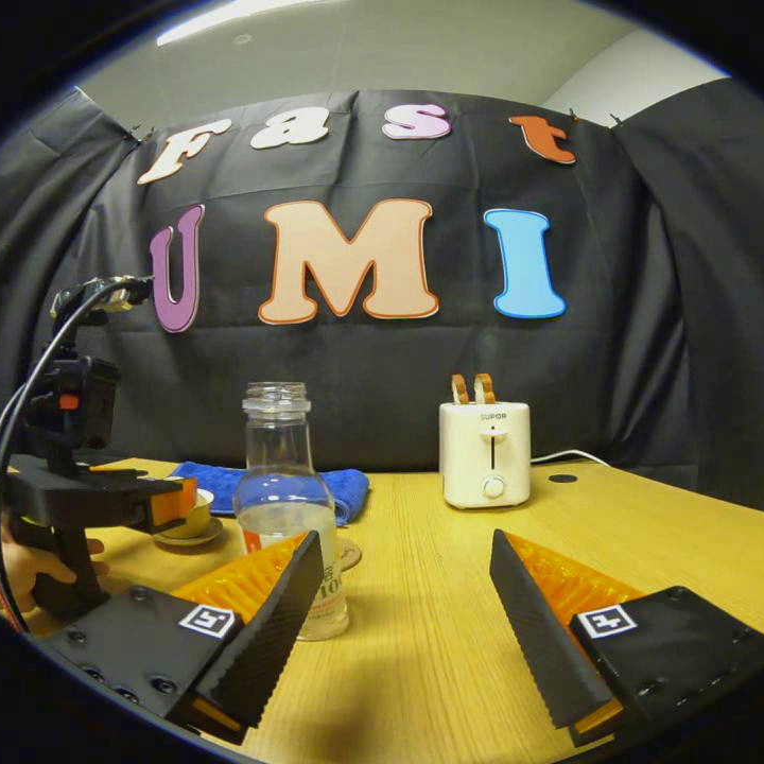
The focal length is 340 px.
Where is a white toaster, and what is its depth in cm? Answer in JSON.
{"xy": [482, 426], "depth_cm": 45.3}
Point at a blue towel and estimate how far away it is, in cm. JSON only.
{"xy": [219, 479], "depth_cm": 49.2}
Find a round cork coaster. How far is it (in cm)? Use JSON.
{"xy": [350, 553], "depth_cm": 33.4}
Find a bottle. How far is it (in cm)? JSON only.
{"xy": [284, 500], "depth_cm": 16.6}
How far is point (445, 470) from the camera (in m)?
0.495
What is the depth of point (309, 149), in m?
0.650
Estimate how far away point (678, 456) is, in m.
0.598
